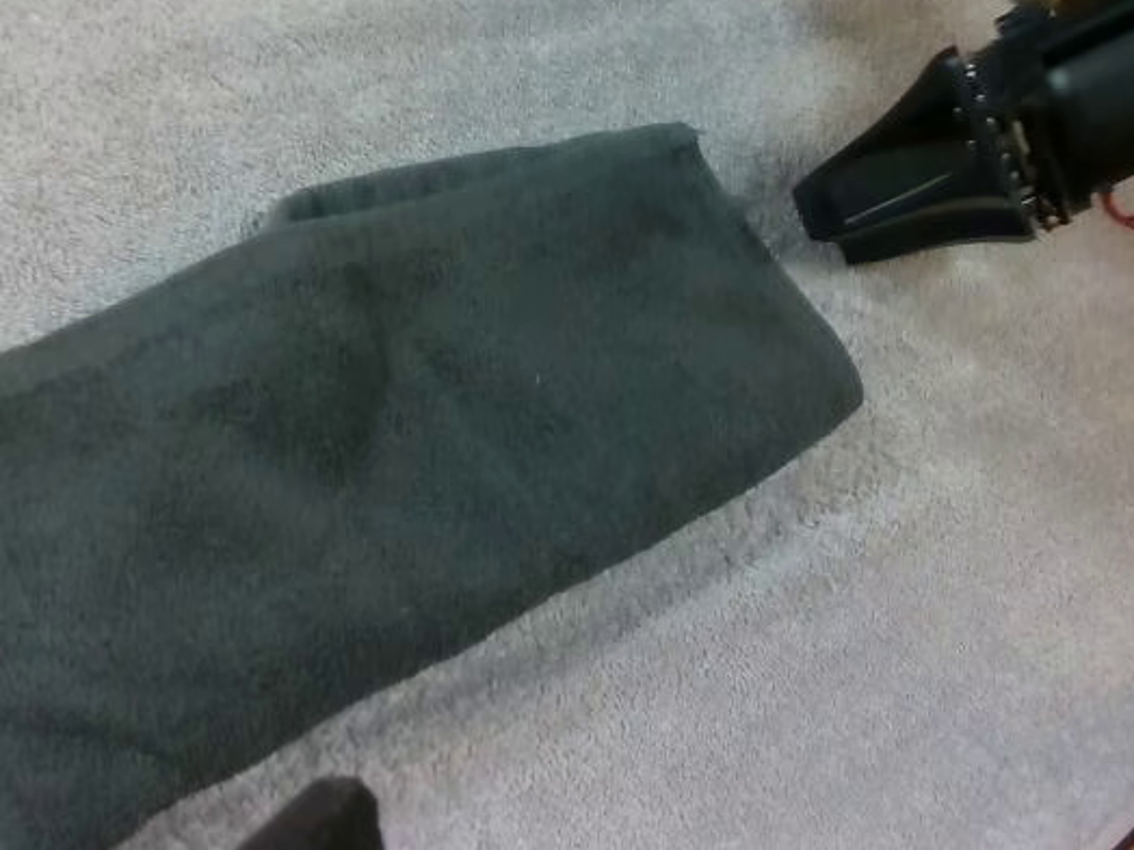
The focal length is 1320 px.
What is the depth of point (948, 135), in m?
0.41
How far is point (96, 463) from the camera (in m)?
0.34
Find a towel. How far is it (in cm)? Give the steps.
Position in the image: (392, 463)
Edge pixels: (227, 249), (453, 653)
Span in the image = √((453 − 227)² + (653 − 249)²) = 463 px
Physical span ≈ 13.1 cm
Depth = focal length × physical span / span in the image = 1320 × 13.1 / 463 = 37.3 cm
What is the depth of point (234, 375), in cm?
36.4
